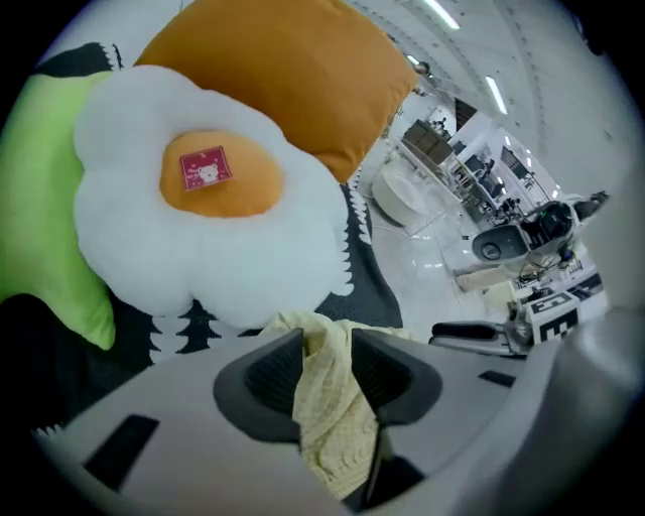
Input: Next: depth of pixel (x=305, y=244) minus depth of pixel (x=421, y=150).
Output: -196.6 centimetres
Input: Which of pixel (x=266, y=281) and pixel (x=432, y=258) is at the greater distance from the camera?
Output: Pixel (x=432, y=258)
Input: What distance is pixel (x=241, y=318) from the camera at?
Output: 11.4 centimetres
